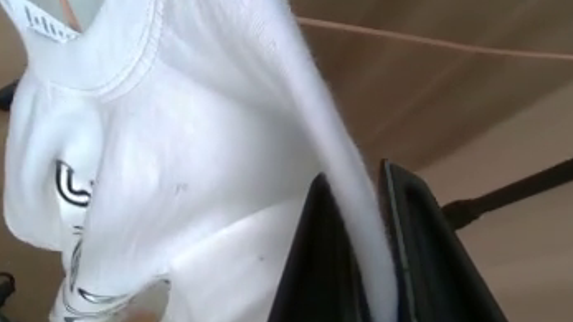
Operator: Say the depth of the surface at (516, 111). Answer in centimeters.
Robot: 71.9 cm
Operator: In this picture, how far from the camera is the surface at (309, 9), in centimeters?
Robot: 99.7 cm
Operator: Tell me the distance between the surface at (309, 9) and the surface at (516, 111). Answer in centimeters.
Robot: 44.1 cm
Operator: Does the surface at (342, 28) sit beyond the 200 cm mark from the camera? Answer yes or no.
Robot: No
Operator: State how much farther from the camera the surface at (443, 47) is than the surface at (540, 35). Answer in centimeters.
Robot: 14.4 cm
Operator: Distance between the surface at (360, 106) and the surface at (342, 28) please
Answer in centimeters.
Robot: 17.5 cm
